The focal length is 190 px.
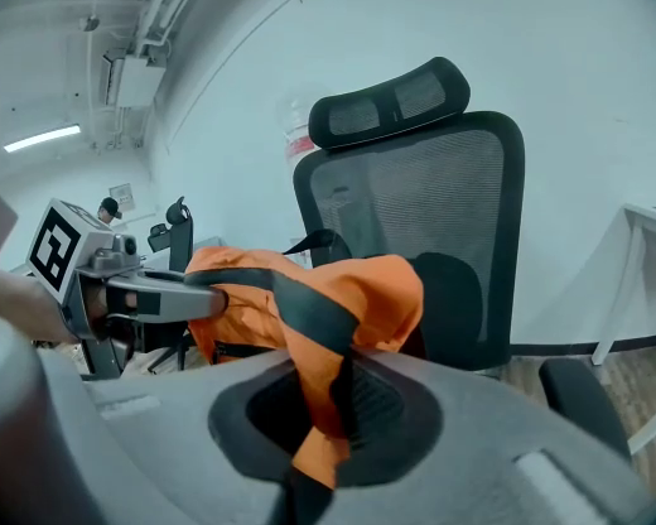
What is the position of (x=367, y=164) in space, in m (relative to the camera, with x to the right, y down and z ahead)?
(0.092, -0.224, 0.399)

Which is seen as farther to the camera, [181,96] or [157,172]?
[157,172]

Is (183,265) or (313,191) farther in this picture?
(183,265)

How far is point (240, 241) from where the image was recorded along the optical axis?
5.305ft

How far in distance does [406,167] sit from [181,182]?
2.793 metres

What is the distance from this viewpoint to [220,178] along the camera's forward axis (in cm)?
145.1

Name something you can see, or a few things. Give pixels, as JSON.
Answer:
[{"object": "strap", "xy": [322, 372]}]

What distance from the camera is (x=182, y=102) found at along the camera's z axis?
141.1 centimetres

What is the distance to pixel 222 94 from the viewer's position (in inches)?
41.56

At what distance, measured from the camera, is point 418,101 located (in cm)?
30.4

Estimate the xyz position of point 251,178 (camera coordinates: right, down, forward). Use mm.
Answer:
(-547, -593, 1226)

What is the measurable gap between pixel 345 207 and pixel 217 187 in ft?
5.260

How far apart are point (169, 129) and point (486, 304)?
341.9cm

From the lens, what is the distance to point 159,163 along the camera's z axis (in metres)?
2.358

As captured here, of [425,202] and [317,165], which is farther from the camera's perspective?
[317,165]

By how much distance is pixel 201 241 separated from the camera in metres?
1.668

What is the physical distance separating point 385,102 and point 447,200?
10.83 inches

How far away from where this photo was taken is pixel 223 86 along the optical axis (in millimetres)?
1020
